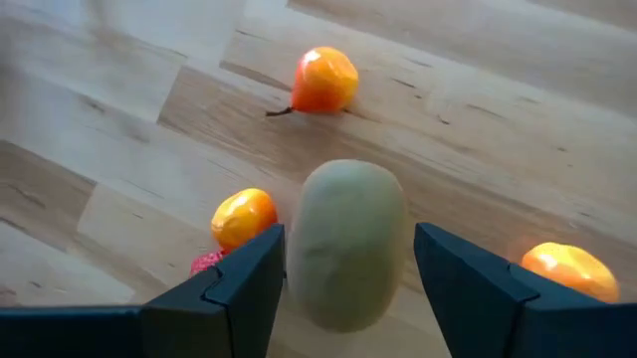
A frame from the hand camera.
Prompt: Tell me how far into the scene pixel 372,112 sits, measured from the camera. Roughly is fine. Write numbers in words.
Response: Seventeen centimetres

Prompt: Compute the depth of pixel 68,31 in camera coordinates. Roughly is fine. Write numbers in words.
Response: Twenty centimetres

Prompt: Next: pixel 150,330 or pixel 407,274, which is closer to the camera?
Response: Pixel 150,330

